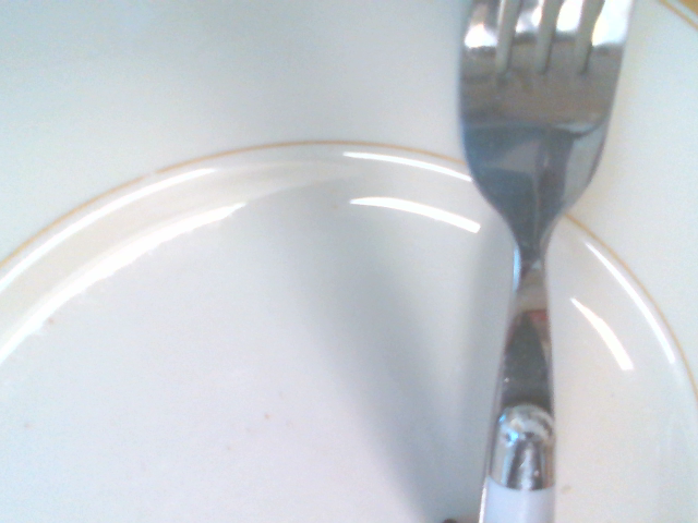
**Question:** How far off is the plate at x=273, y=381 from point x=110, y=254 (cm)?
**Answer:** That's roughly 4 cm.

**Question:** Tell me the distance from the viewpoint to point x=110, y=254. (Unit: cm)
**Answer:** Its depth is about 12 cm.

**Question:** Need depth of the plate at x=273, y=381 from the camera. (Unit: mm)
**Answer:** The camera is 135 mm from the plate at x=273, y=381.

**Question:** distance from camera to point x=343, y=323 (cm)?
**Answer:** That's 14 cm.

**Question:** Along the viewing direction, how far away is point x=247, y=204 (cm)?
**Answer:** It's roughly 13 cm from the lens.

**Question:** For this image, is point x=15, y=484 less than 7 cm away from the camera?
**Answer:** No.

